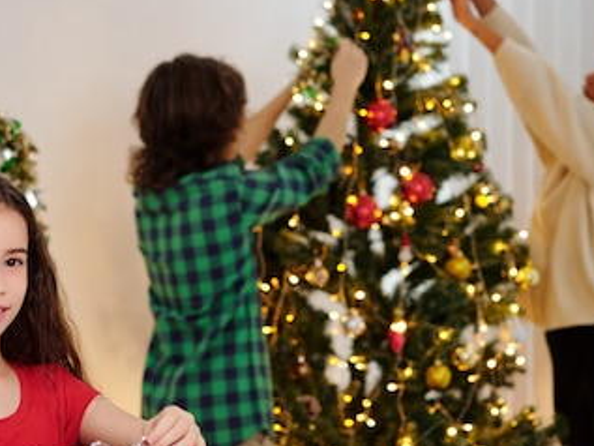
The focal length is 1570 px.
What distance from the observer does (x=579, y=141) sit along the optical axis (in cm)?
433

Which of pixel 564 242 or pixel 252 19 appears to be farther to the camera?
pixel 252 19

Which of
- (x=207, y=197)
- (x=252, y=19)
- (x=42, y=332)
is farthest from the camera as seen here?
(x=252, y=19)

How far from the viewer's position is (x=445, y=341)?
4051 mm

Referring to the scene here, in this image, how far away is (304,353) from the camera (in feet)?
13.6

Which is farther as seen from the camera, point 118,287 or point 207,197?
point 118,287

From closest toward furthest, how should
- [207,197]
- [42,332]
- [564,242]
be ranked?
[42,332] < [207,197] < [564,242]

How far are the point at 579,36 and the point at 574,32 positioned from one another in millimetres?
30

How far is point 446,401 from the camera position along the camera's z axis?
4116 millimetres

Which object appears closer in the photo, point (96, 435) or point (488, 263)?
point (96, 435)

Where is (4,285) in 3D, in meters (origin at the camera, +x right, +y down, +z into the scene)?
(-0.37, 0.08, 1.99)

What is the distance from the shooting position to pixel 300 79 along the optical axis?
4149mm

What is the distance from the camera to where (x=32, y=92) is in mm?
4661

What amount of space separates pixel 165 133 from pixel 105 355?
1.24 m

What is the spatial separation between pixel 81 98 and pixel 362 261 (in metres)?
1.14

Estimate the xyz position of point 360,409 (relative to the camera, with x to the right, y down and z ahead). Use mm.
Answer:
(166, 486, 4098)

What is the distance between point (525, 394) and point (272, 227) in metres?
1.28

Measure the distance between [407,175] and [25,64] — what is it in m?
1.28

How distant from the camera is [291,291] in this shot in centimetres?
414

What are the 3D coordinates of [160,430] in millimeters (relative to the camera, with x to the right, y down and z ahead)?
(-170, 257, 1942)

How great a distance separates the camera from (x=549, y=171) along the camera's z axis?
179 inches

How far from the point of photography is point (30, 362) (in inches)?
86.0

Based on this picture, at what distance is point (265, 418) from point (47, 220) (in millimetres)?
1240
